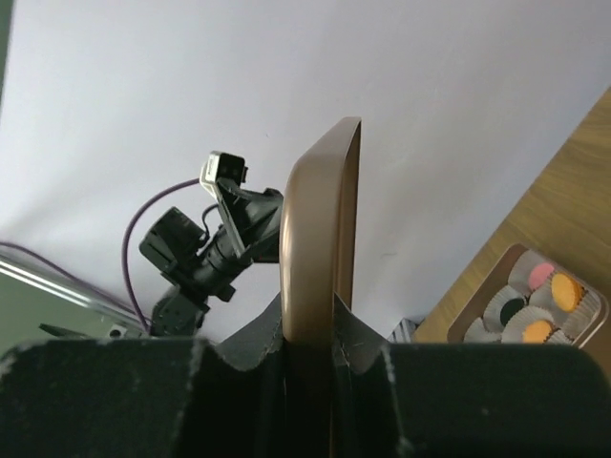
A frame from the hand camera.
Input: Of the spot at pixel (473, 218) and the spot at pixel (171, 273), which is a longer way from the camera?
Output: the spot at pixel (473, 218)
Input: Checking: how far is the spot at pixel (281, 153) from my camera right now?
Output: 70.7 centimeters
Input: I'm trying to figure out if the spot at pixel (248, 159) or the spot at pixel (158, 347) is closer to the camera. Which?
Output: the spot at pixel (158, 347)
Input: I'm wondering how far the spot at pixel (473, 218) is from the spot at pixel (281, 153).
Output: 39.5 centimeters
